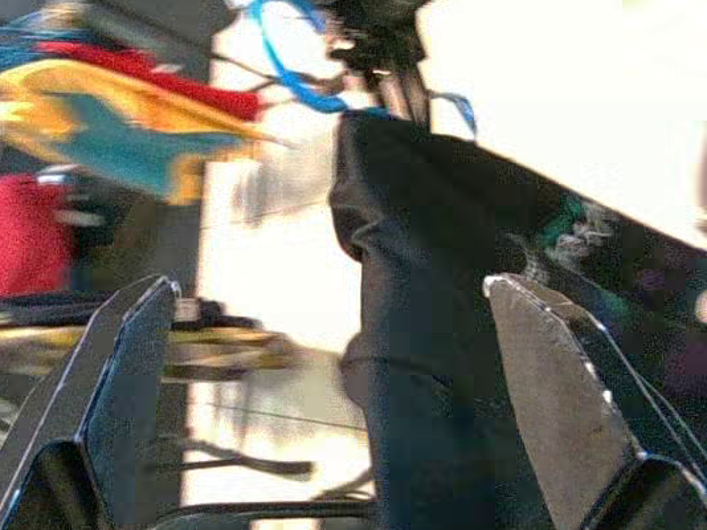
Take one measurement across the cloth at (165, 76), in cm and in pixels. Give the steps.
Real span ~ 40.6 cm
Opposite edges: (58, 41), (259, 108)
Span in pixels = sqrt((259 - 58)**2 + (108 - 41)**2) = 212 px
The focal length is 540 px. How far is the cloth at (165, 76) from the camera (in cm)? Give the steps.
Depth = focal length * real span / span in pixels = 540 * 40.6 / 212 = 103.4 cm
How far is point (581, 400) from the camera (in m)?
0.077
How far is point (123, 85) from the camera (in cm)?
97.6
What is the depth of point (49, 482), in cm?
6.7
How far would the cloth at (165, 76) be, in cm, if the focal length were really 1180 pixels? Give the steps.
Depth = focal length * real span / span in pixels = 1180 * 40.6 / 212 = 226.0 cm
